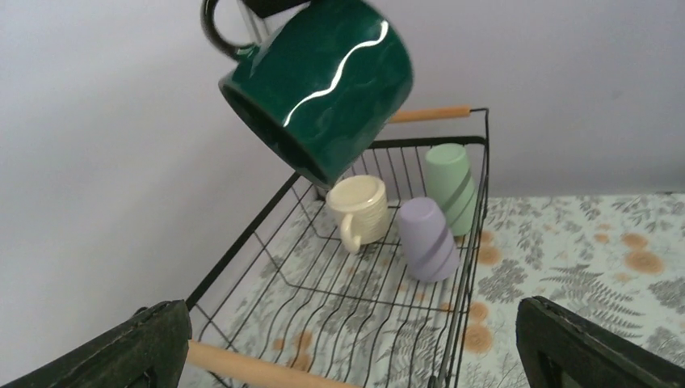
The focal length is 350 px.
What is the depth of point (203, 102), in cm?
54.5
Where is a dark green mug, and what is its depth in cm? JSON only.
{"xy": [317, 85], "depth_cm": 13.9}
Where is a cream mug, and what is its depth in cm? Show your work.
Pixel: (355, 198)
Edges: (349, 178), (374, 241)
Size in pixels = sqrt((374 - 349)^2 + (241 - 178)^2) = 68 px
Actual size: about 11.8 cm
Distance from the camera = focal length * actual size / size in pixels = 350 * 11.8 / 68 = 60.7 cm
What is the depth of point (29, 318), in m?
0.34
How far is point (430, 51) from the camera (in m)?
0.59
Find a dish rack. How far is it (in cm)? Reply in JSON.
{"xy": [346, 295], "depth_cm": 56.0}
